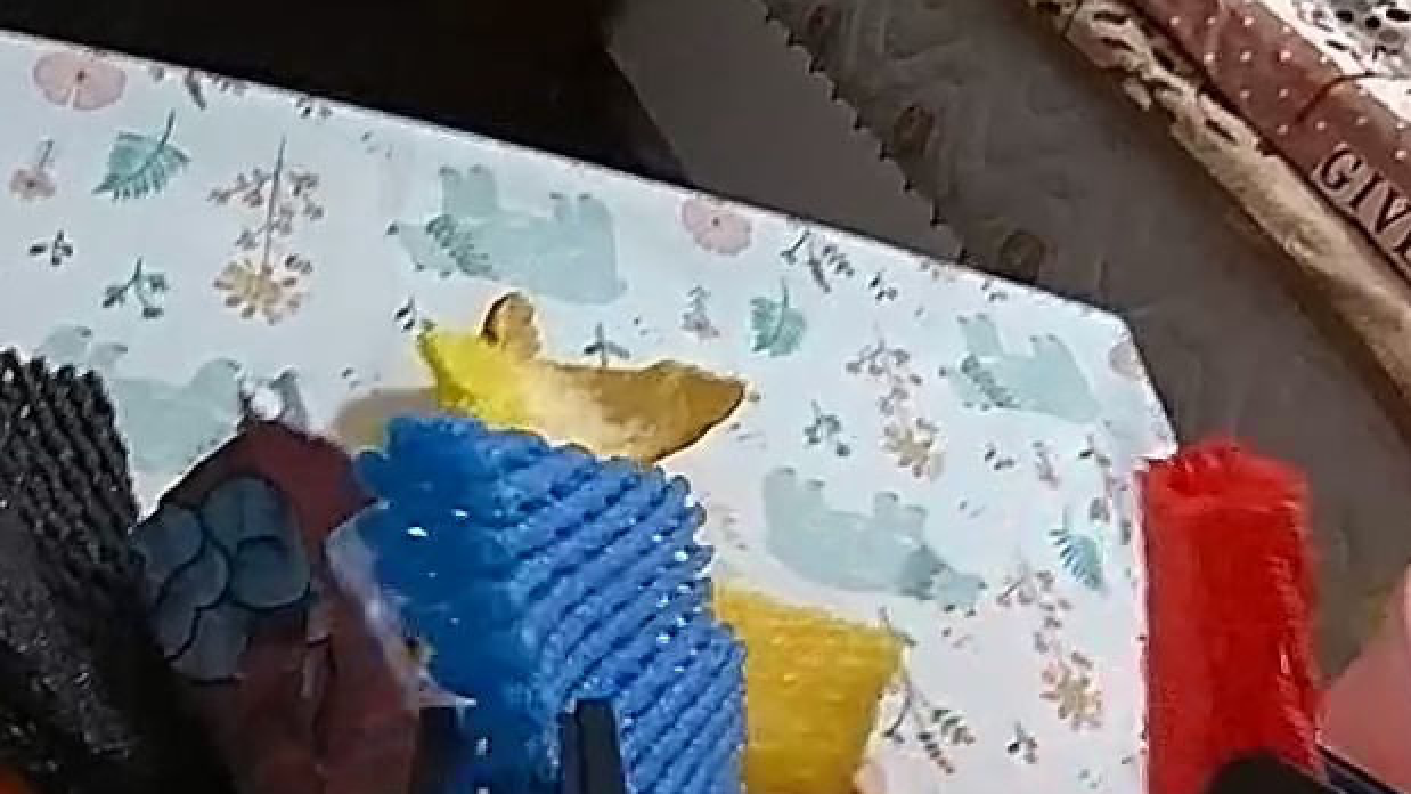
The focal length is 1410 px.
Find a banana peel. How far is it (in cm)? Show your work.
Pixel: (612, 407)
Edge pixels: (423, 332), (716, 425)
Size in pixels = sqrt((716 - 423)^2 + (425 - 332)^2) = 307 px
Physical size: about 7.1 cm
Depth = focal length * physical size / size in pixels = 1410 * 7.1 / 307 = 32.6 cm
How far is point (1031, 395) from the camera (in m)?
0.431
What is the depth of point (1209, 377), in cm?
79.4
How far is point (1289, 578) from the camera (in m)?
0.207
